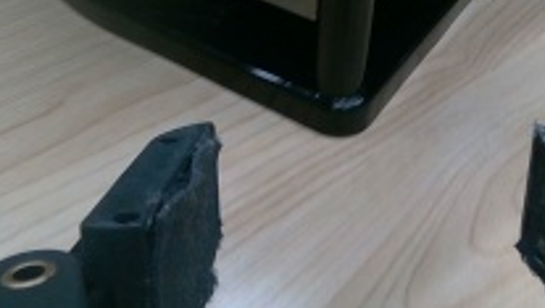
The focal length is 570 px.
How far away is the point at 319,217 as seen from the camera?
0.535 feet

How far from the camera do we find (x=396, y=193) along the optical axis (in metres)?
0.169

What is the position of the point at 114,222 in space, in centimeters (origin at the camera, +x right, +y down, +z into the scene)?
(-1.9, 0.8, 7.1)

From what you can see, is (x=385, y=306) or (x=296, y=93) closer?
(x=385, y=306)

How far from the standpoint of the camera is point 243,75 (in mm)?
191

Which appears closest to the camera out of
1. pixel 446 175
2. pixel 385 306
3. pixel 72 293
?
pixel 72 293

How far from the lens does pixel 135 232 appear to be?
7.0 cm

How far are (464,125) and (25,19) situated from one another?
0.169 metres

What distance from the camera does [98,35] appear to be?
8.60 inches

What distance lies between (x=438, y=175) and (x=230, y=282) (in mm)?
72

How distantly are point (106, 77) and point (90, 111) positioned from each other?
0.017m

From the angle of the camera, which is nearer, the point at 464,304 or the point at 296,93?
the point at 464,304

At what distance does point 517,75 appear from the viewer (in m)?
0.207

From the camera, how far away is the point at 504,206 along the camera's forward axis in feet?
0.543

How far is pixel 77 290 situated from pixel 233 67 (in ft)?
0.441

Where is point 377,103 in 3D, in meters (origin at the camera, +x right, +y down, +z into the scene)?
(0.035, -0.017, 0.186)

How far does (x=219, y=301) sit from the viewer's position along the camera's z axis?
0.146m

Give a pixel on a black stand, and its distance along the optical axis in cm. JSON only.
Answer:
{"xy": [288, 17], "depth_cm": 20.6}
